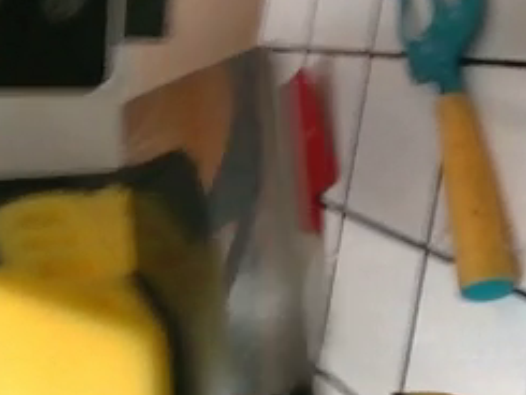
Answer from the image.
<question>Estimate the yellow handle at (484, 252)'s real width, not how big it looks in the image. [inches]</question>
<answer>around 1.0 in</answer>
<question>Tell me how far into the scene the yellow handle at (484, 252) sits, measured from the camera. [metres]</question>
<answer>around 0.372 m</answer>
